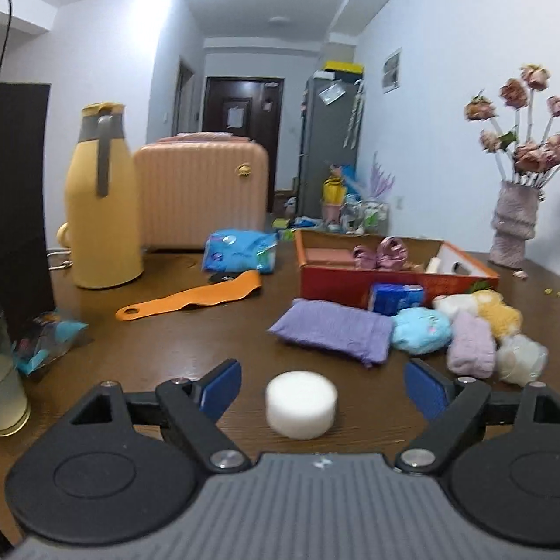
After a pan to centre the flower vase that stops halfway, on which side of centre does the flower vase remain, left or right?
right
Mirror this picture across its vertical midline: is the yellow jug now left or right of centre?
right
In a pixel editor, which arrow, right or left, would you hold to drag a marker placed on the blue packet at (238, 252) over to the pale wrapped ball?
right
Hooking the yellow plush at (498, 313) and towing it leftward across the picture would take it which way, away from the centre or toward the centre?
toward the centre
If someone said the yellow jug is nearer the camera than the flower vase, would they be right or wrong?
right
